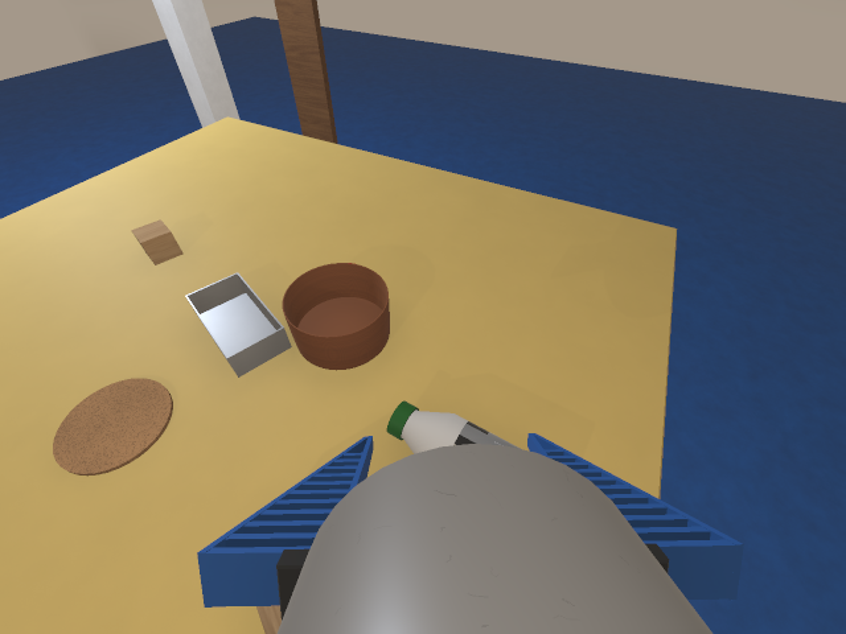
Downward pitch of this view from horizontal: 48°
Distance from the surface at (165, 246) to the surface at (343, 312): 26 cm
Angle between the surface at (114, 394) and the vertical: 90°
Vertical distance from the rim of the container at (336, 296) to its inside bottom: 5 cm
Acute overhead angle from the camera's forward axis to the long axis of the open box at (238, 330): 43°
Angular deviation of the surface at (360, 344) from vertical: 1°
